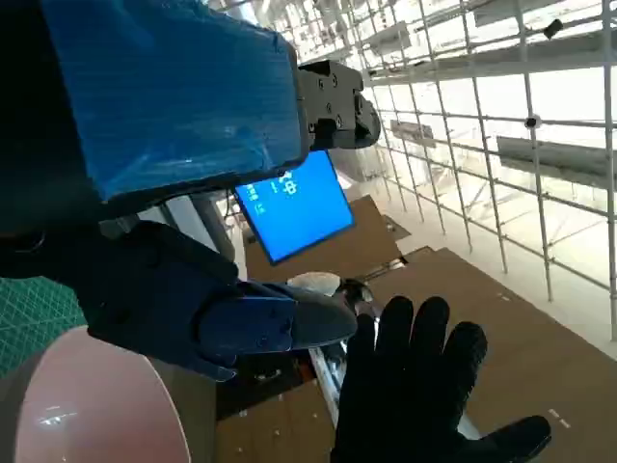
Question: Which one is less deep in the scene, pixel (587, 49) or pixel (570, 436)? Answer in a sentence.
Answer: Pixel (570, 436) is nearer.

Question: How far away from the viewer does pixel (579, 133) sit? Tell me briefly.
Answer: Somewhere near 251 centimetres.

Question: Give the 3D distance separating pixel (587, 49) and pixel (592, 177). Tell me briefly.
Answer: Close to 82 centimetres.

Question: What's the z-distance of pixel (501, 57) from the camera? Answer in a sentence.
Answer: That's 278 centimetres.

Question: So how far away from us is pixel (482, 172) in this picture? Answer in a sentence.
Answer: It's about 363 centimetres away.

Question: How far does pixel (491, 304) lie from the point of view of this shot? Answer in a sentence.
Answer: It's 262 centimetres away.

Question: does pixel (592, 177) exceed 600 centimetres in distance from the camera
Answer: No.

